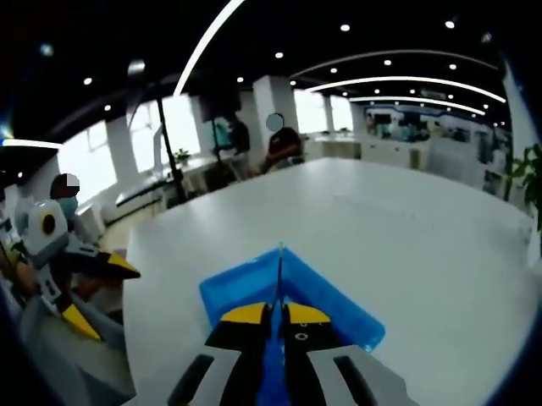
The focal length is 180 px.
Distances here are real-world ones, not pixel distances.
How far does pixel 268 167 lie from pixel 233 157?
1.503ft

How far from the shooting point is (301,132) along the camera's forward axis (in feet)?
14.773

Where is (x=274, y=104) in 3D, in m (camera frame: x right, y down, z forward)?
(0.019, -2.332, 3.216)

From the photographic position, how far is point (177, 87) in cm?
245.9

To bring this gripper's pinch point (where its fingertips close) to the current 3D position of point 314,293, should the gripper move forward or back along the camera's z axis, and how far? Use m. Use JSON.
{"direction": "forward", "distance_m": 0.065}

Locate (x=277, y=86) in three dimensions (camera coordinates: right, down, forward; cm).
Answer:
(7.3, -276.1, 309.2)

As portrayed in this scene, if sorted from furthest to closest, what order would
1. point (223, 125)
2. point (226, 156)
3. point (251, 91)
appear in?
1. point (251, 91)
2. point (226, 156)
3. point (223, 125)

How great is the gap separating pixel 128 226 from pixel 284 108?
4041 mm

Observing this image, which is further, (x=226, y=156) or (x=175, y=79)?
(x=175, y=79)

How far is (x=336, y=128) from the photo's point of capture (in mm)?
5099

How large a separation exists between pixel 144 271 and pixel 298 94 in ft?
17.244

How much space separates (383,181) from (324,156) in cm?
259.8

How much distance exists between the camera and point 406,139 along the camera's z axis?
3.555 m

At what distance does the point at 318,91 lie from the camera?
4.392 m

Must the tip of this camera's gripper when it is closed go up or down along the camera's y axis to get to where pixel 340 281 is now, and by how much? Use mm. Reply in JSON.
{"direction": "down", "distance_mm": 31}

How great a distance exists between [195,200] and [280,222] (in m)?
0.427

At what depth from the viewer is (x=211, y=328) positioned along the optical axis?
0.607 ft

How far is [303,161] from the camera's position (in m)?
2.224

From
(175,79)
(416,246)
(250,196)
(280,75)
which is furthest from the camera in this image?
(280,75)

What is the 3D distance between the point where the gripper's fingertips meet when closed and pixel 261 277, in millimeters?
111

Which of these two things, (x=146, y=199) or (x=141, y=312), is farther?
(x=146, y=199)

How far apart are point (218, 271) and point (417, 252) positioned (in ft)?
1.159

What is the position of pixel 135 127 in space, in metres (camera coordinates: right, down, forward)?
(-2.979, -1.920, 2.647)

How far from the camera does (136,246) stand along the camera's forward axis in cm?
39.7

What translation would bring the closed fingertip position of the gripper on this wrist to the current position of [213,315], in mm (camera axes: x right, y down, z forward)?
(-65, 39, 29)

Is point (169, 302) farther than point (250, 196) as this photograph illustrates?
No

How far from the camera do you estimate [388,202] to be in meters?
0.420
